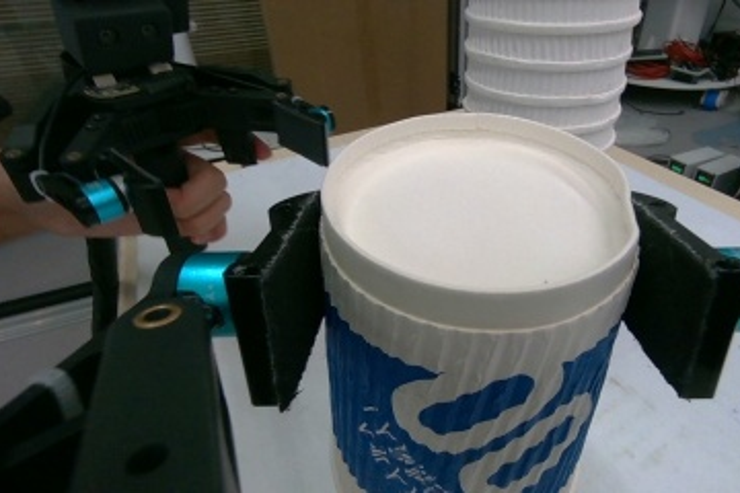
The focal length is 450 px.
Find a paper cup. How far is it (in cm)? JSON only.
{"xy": [477, 229], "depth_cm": 8.2}
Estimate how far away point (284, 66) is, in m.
1.784
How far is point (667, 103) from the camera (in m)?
2.602
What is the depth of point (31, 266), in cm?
139.3
